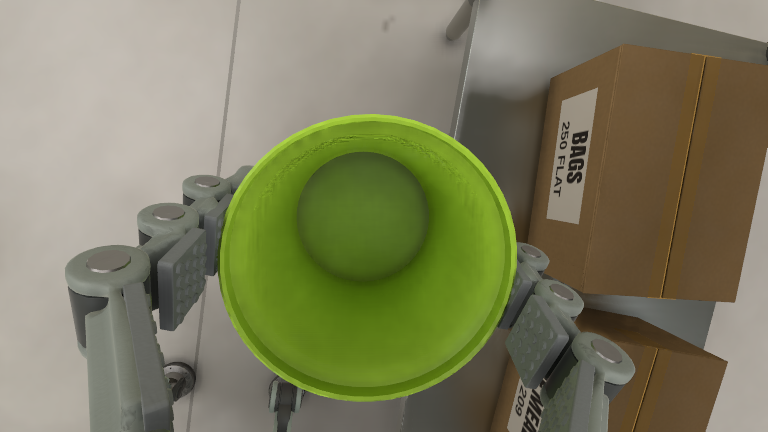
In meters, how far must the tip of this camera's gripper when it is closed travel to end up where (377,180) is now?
0.054

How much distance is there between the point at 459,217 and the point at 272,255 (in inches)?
3.26

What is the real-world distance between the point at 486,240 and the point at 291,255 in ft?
0.316

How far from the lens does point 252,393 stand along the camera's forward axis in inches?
36.99

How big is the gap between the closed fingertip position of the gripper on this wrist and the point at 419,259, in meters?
0.060

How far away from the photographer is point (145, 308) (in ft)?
0.231

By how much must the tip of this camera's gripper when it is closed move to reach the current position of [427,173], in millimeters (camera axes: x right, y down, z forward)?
(26, -24, 18)

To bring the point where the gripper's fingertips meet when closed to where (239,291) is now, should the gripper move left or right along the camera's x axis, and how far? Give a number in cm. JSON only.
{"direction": "left", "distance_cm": 4.4}

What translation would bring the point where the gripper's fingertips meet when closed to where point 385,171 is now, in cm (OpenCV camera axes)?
(0.6, -2.8, 4.8)

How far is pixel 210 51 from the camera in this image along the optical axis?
0.832 metres

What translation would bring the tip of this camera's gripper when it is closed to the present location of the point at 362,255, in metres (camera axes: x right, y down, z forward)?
(-0.007, 0.019, 0.056)

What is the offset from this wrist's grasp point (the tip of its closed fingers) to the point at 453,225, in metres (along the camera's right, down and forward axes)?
(0.038, 0.001, 0.016)

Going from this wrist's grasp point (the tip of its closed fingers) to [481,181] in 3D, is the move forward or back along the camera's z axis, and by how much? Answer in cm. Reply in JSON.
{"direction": "back", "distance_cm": 3.0}

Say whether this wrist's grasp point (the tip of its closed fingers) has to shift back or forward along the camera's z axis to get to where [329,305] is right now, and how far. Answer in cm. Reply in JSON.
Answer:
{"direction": "forward", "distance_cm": 2.2}

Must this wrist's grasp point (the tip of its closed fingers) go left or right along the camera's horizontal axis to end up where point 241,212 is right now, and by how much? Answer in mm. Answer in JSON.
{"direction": "left", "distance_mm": 41}

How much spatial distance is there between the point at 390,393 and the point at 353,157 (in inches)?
4.68

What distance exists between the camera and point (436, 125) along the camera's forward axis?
35.72 inches

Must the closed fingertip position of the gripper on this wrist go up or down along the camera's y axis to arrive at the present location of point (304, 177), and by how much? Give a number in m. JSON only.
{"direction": "up", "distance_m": 0.023}

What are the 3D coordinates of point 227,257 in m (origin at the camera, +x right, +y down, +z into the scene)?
(-0.051, 0.013, 0.114)

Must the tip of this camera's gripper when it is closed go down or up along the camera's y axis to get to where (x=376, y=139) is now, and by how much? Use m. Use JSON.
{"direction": "up", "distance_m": 0.033}
